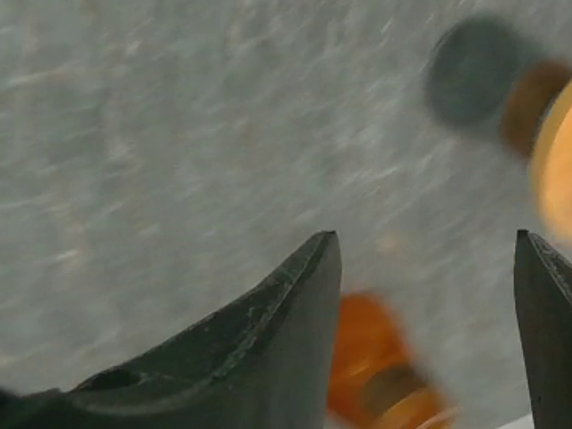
Q: How much distance separates the camera from the spot at 566,347?
A: approx. 85 millimeters
Q: Between the spot at 106,49 and the spot at 232,365, which is nearer the lens?
A: the spot at 232,365
Q: Between the spot at 566,347 and the spot at 509,144, what's the distance?
A: approx. 335 millimeters
Q: The spot at 509,144 is how far from the camera?
A: approx. 399 millimeters
Q: From this vantage point, how far off is the spot at 394,114?
A: approx. 461 millimeters
Q: Estimate the distance that separates the spot at 519,425 and the spot at 232,365.
A: approx. 787 millimeters
Q: Estimate, in the real 3D scene, the distance from the spot at 106,49 to the spot at 394,114.
A: approx. 190 millimeters
